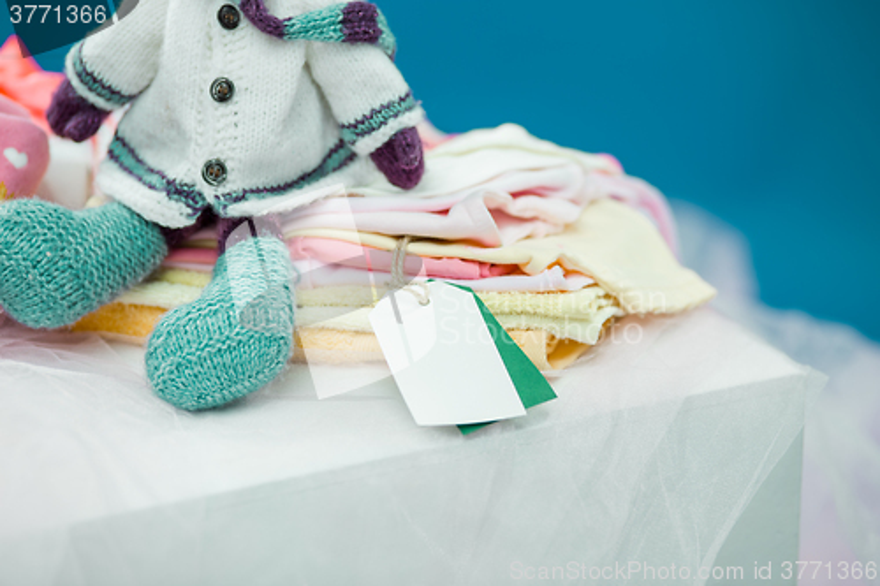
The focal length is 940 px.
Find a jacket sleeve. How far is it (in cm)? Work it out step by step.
Pixel: (363, 92)
Edges: (322, 43), (395, 132)
Span in the image = √((395 − 322)² + (132 − 43)²) = 115 px
Physical span ≈ 4.7 cm
Depth = focal length × physical span / span in the image = 940 × 4.7 / 115 = 38.4 cm
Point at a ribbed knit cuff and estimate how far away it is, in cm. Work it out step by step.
Pixel: (382, 124)
Edges: (345, 141), (418, 104)
Span in the image = √((418 − 345)² + (141 − 104)²) = 82 px
Physical span ≈ 3.3 cm
Depth = focal length × physical span / span in the image = 940 × 3.3 / 82 = 37.8 cm
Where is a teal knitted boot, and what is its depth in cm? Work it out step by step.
Pixel: (227, 329)
Edges: (171, 403), (287, 250)
Span in the image = √((287 − 171)² + (403 − 250)²) = 192 px
Physical span ≈ 6.9 cm
Depth = focal length × physical span / span in the image = 940 × 6.9 / 192 = 33.8 cm
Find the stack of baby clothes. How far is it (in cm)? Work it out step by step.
Pixel: (465, 236)
Edges: (74, 326), (671, 231)
Span in the image = √((671 − 74)² + (326 − 231)²) = 605 px
Physical span ≈ 25.5 cm
Depth = focal length × physical span / span in the image = 940 × 25.5 / 605 = 39.6 cm
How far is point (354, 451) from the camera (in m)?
0.330
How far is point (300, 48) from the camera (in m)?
0.377
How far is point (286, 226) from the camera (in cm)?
39.6
